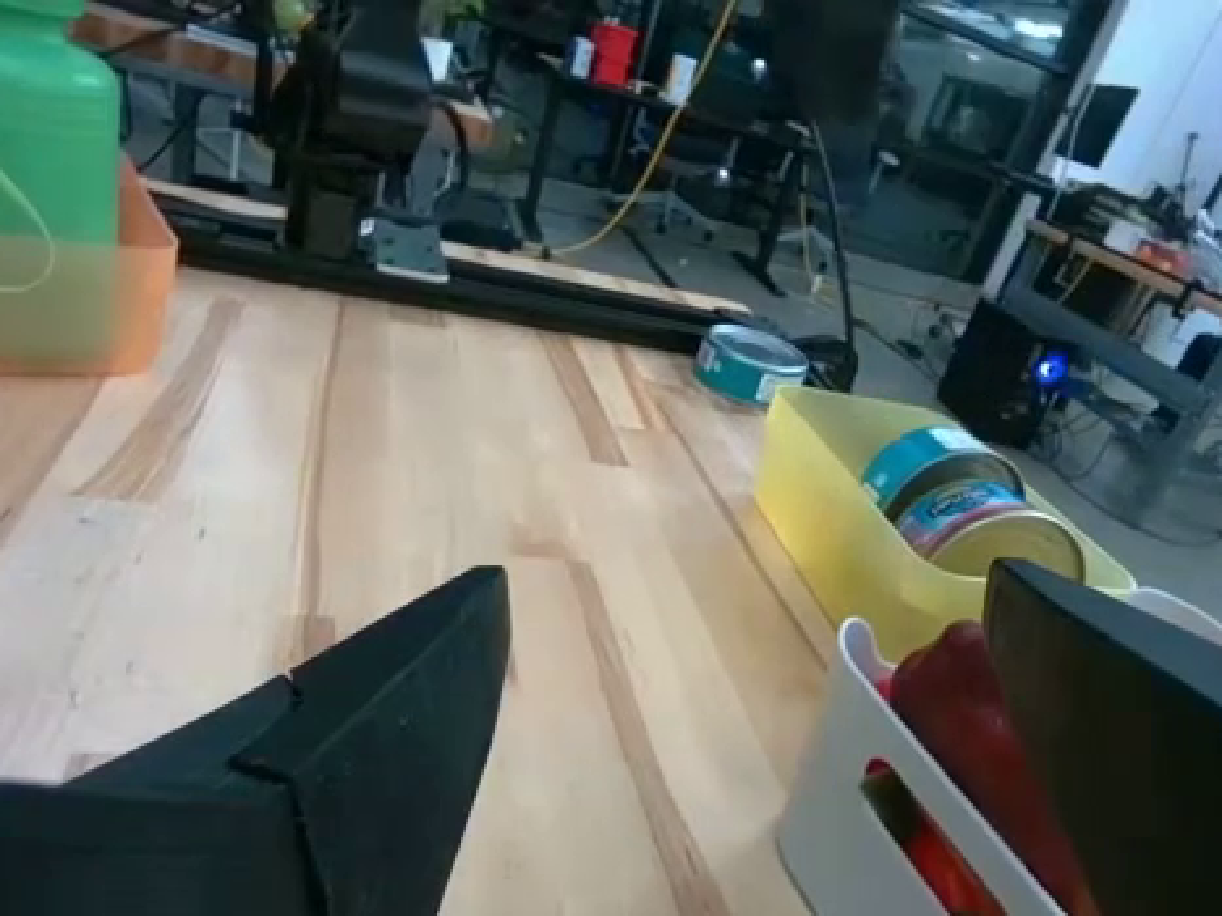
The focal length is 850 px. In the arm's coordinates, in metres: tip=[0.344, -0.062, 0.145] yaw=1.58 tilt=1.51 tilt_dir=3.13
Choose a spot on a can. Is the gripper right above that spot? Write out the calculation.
Can: pixel (938, 456)
Going straight down, the gripper lands: below the image
Offset right in the image ≈ 0.139 m
Offset up in the image ≈ 0.296 m
Image right, in the arm's axes = (cos(yaw), sin(yaw)) = (cos(1.58), sin(1.58)) = (-0.009, 1.000)
Image up, in the arm's axes = (-sin(yaw), cos(yaw)) = (-1.000, -0.009)
Move = offset right * image right + offset up * image up = 0.139 * (-0.009, 1.000) + 0.296 * (-1.000, -0.009) = (-0.297, 0.136) m
Goal = tip + move = (0.344, -0.062) + (-0.297, 0.136) = (0.047, 0.074) m
Length of the move = sqrt((-0.297)^2 + 0.136^2) = 0.327 m
Lined up (within 0.02 m)? 0.327 >= 0.02, so no
